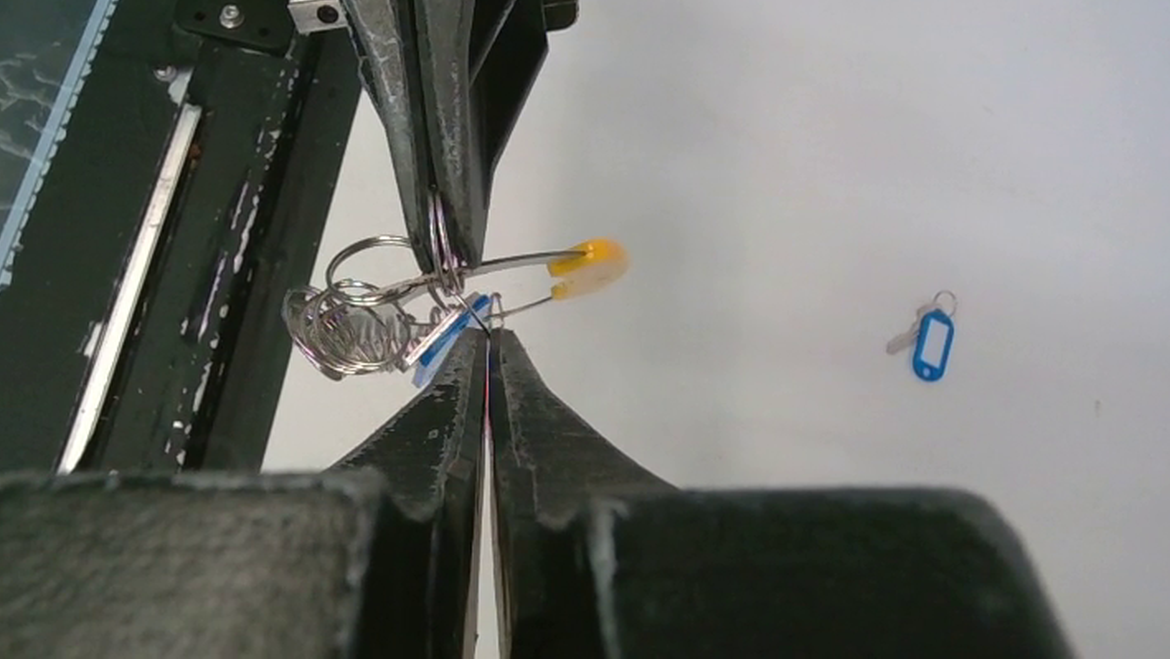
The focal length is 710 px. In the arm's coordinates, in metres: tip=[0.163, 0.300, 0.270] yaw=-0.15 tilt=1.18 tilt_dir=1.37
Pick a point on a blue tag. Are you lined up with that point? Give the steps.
Blue tag: pixel (938, 327)
Where the gripper would land if lowered straight down: (428, 424)
Gap right in the picture ≈ 0.335 m
Gap up in the picture ≈ 0.063 m
Picture right, in the arm's axes = (cos(yaw), sin(yaw)) = (cos(-0.15), sin(-0.15)) = (0.989, -0.149)
Picture up, in the arm's axes = (-sin(yaw), cos(yaw)) = (0.149, 0.989)
Move = gap right × picture right + gap up × picture up = 0.335 × (0.989, -0.149) + 0.063 × (0.149, 0.989) = (0.341, 0.012) m
Goal = tip + move = (0.163, 0.300) + (0.341, 0.012) = (0.504, 0.312) m
Length of the move = √(0.341² + 0.012²) = 0.341 m
Lined up (within 0.02 m)? 0.341 ≥ 0.02, so no
